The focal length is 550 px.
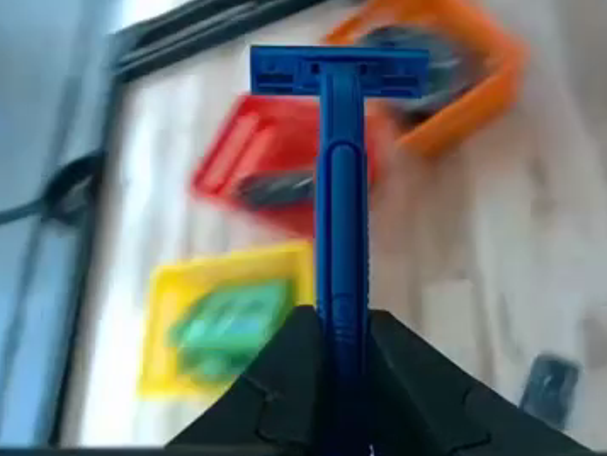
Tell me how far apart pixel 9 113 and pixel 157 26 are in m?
2.159

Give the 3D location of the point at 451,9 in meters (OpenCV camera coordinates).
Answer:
(0.122, -0.180, 0.465)

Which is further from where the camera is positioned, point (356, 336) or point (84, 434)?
point (84, 434)

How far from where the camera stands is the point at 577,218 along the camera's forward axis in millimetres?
394

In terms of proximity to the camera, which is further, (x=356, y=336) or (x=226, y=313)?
(x=226, y=313)

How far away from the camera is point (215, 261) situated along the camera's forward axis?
45.3 centimetres

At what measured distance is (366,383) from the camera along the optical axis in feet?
0.285

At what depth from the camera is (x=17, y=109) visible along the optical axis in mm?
2474

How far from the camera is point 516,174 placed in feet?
1.407

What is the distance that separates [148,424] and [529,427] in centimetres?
47.7

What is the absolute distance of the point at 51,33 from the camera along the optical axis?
8.617ft

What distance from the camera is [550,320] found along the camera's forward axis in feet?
1.226

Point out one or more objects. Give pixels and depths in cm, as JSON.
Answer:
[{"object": "blue razor", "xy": [335, 194], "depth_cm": 10.0}]

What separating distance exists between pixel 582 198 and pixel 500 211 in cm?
5.6

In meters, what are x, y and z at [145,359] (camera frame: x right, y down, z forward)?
(-0.131, 0.109, 0.449)

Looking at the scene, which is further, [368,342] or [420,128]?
[420,128]

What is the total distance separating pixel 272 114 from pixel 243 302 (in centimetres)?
18.0

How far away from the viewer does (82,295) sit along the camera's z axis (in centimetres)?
58.8
